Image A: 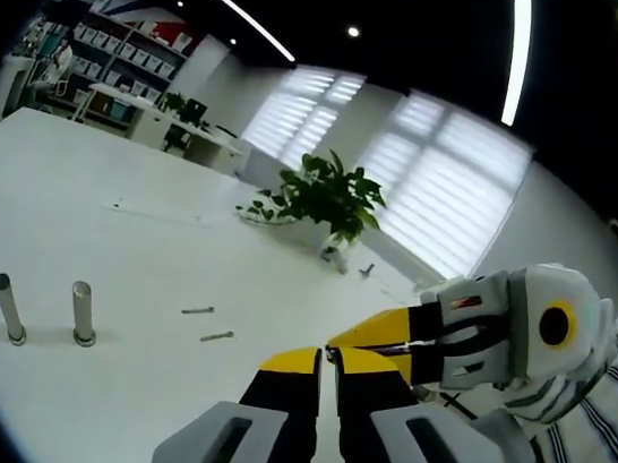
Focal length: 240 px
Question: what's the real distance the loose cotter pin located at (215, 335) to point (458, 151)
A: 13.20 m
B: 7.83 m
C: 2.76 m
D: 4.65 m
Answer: C

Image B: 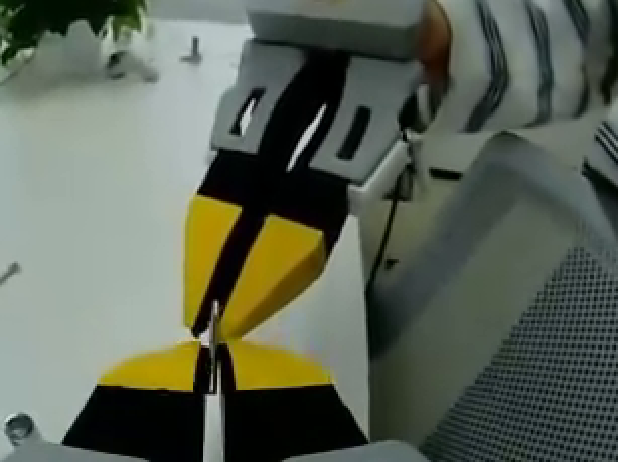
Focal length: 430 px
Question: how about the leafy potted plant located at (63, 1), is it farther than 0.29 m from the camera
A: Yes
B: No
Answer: A

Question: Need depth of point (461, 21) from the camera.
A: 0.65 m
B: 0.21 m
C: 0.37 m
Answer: B

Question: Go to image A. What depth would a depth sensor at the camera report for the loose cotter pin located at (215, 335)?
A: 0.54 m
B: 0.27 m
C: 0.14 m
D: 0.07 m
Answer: B

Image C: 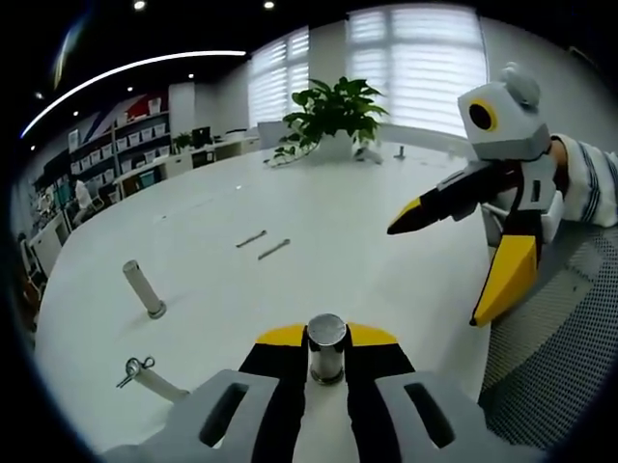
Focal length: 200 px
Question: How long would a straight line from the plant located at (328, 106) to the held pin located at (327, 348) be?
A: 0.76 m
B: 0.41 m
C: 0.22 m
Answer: A

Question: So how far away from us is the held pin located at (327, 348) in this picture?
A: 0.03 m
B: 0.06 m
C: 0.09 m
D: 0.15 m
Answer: C

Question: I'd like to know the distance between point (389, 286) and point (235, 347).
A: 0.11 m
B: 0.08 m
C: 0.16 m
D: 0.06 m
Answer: C

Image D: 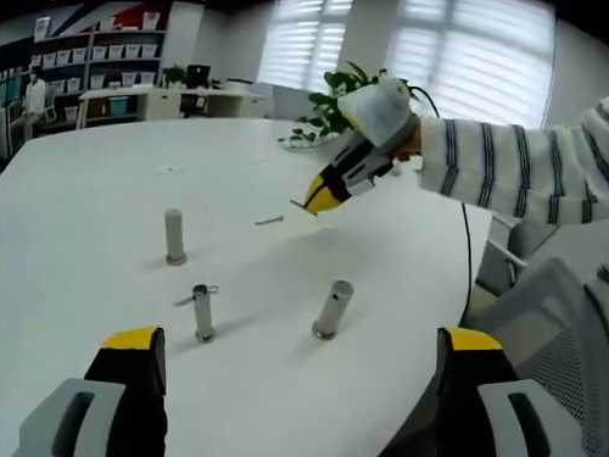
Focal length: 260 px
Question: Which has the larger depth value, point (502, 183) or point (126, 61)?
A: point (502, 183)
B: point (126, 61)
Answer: B

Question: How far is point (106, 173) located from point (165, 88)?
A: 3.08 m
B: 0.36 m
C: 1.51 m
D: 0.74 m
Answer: A

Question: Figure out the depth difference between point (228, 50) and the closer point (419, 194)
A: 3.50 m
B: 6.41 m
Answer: A

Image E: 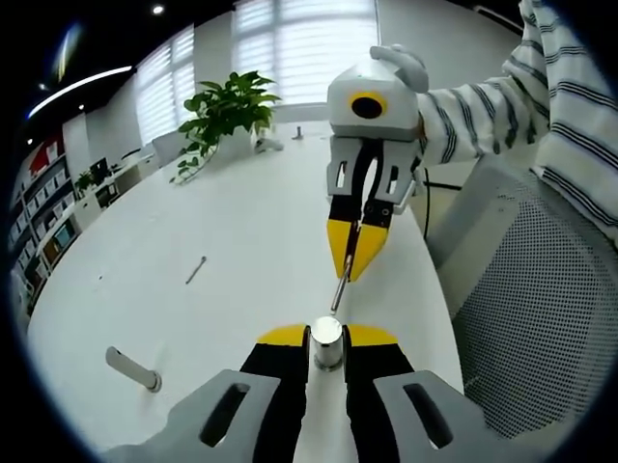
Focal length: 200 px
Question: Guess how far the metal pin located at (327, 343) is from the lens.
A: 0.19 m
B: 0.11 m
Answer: B

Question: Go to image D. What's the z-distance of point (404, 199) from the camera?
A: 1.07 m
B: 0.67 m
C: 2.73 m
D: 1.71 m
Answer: B

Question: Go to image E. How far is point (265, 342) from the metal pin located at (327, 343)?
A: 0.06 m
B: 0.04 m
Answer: B

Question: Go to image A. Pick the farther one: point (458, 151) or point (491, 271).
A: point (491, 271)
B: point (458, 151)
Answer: B

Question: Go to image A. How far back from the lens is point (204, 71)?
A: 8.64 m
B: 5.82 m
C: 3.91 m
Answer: C

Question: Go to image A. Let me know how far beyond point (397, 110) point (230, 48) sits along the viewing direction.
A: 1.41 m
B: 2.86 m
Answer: A

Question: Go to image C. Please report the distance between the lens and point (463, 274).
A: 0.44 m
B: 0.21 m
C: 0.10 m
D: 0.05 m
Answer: B

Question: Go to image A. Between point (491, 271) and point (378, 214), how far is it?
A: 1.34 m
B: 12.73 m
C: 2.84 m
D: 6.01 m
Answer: A

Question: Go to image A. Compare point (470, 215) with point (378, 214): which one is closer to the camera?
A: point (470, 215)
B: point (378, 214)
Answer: A

